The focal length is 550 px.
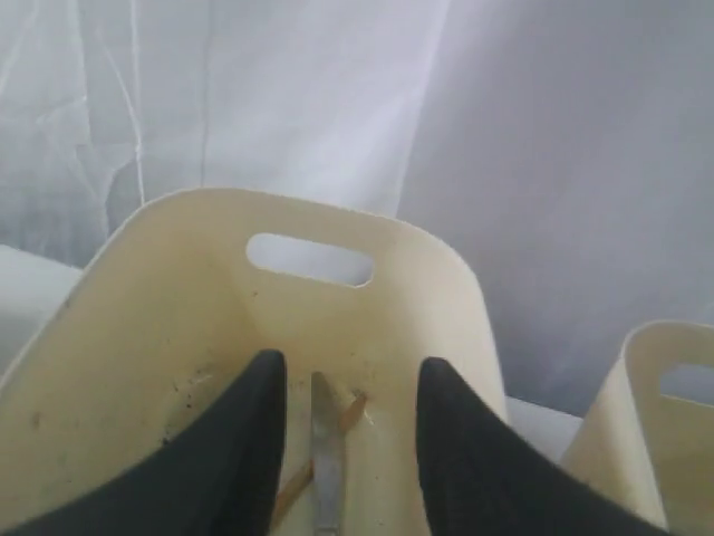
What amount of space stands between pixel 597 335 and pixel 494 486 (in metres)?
0.43

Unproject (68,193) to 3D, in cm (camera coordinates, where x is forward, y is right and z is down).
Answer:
(50.1, -25.9, -4.7)

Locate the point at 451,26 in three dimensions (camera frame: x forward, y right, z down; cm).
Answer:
(34.7, 6.0, -13.7)

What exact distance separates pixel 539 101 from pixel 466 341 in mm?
188

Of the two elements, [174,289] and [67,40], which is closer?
[174,289]

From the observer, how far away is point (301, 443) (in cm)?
35.1

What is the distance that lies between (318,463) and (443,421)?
0.878ft

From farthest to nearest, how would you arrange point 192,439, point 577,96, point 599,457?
1. point 577,96
2. point 599,457
3. point 192,439

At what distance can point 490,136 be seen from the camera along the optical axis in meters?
0.38

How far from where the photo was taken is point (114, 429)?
0.905 feet

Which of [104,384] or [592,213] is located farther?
[592,213]

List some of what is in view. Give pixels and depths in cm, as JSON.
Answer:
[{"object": "thin wooden chopstick", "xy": [355, 408], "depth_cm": 36.9}, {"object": "flat steel knife", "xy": [326, 470], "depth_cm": 33.6}]

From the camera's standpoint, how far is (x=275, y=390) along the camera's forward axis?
9.8 centimetres

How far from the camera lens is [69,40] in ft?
1.37

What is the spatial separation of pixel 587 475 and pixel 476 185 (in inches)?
8.17

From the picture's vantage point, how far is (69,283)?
17.24 inches

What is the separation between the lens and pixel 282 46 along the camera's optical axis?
14.80 inches

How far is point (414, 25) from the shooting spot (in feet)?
1.15
